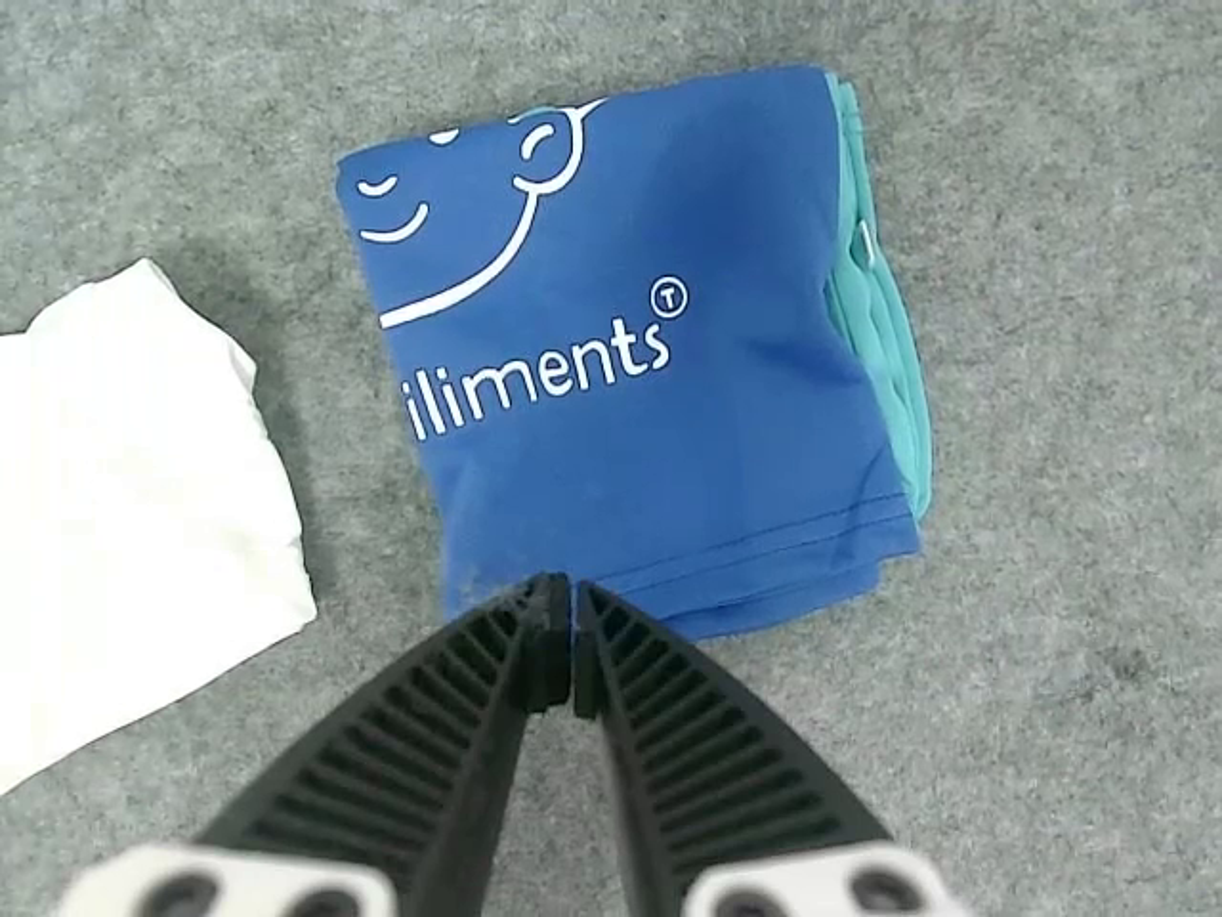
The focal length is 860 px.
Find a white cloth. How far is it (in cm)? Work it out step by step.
Location: (149, 526)
Edges: (157, 268), (157, 707)
Size in the image = 707 - 268 = 439 px
Actual size: about 14.2 cm
Distance = focal length * actual size / size in the image = 860 * 14.2 / 439 = 27.8 cm
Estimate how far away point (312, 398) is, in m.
0.29
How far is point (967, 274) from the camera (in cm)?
31.4
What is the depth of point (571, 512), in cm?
26.1
